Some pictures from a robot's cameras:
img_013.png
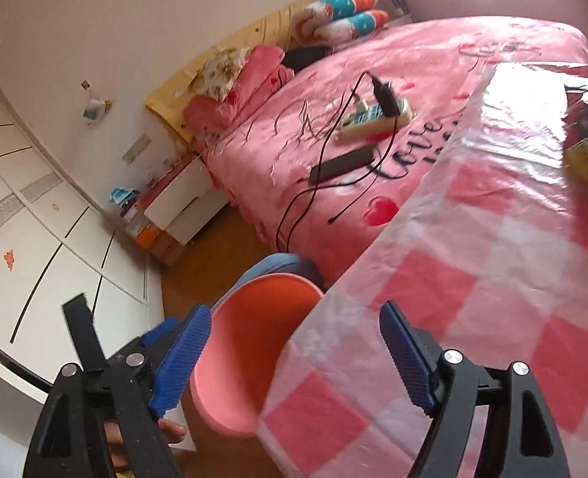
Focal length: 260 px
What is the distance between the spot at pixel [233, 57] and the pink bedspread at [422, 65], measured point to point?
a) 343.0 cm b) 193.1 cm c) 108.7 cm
c) 108.7 cm

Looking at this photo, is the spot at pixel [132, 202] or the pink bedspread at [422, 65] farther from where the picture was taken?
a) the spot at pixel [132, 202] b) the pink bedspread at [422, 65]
a) the spot at pixel [132, 202]

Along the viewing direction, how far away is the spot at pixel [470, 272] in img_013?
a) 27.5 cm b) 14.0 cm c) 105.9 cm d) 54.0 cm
b) 14.0 cm

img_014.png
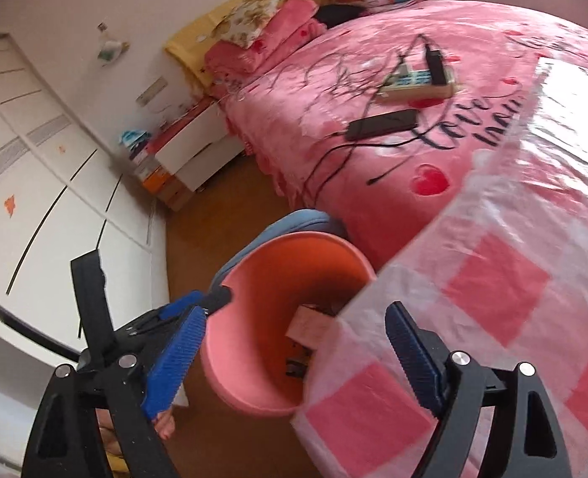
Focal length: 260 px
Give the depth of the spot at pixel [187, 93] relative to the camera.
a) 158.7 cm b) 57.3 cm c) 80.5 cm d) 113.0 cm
a) 158.7 cm

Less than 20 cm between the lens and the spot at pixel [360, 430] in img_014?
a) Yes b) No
a) Yes

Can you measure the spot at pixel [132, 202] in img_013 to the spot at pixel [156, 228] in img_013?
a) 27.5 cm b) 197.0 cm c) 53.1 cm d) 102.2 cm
a) 27.5 cm

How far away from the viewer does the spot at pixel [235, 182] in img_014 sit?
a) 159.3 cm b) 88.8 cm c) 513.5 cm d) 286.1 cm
a) 159.3 cm

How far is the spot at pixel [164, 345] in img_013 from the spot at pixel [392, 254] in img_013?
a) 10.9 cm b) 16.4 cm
b) 16.4 cm

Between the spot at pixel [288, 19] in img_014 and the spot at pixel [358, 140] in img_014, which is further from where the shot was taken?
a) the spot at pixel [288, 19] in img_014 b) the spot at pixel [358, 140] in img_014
a) the spot at pixel [288, 19] in img_014

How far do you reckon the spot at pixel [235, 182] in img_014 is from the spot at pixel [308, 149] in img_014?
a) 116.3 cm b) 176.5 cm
a) 116.3 cm

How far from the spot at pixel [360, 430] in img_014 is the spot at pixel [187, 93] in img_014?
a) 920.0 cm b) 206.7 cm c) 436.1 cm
b) 206.7 cm

